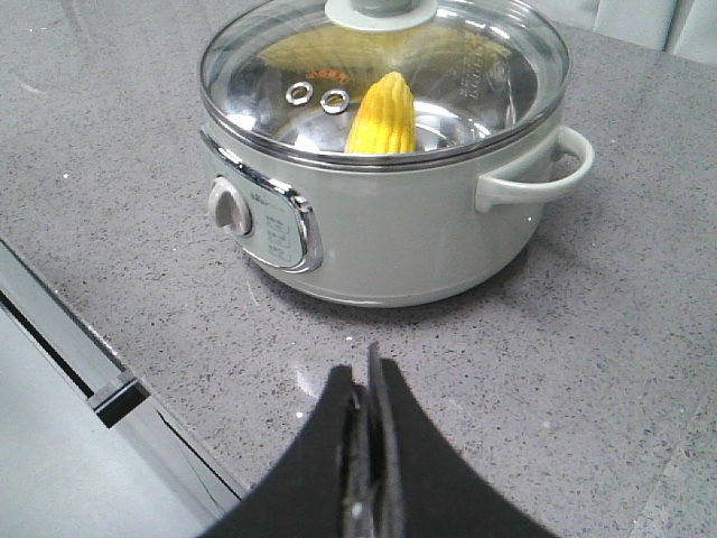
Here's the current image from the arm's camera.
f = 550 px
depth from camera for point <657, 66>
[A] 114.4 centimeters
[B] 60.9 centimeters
[B] 60.9 centimeters
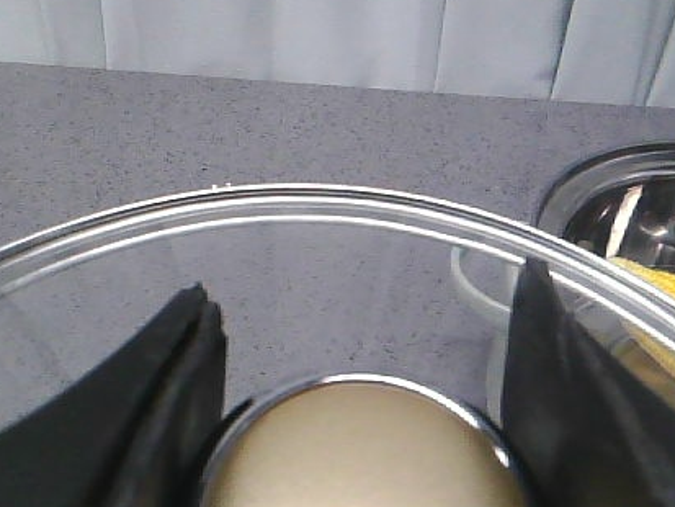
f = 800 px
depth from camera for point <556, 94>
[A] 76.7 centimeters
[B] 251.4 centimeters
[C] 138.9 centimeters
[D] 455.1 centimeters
[A] 76.7 centimeters
